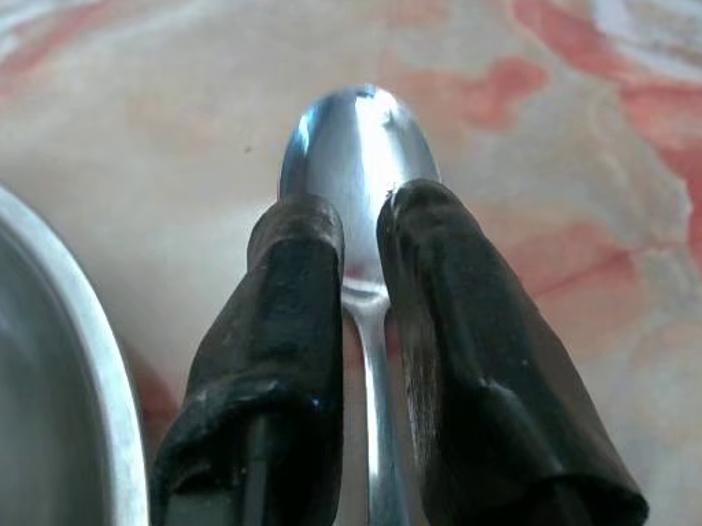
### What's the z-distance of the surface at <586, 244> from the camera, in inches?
5.4 inches

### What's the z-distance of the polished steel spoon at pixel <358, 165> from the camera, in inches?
5.8 inches

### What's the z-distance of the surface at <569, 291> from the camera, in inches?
5.1 inches

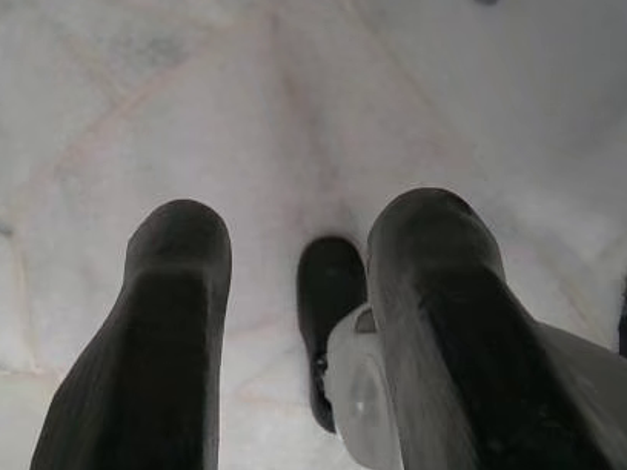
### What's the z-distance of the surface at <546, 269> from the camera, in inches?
24.2 inches

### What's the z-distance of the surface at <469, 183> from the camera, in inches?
23.8 inches

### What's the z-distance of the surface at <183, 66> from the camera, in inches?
23.0 inches

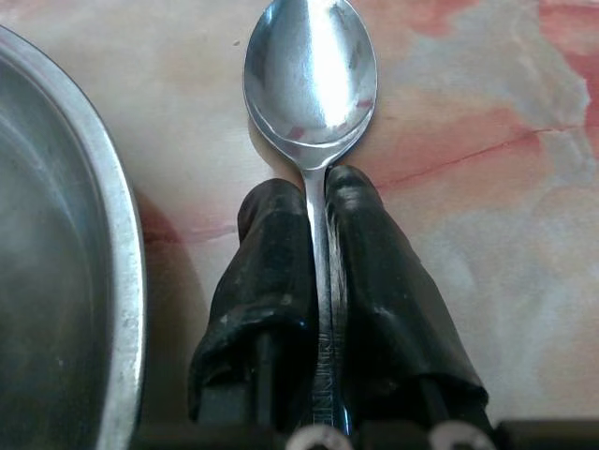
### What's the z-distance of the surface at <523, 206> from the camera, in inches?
4.1 inches

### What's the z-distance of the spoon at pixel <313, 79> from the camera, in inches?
4.2 inches

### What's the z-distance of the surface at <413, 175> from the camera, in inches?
4.3 inches

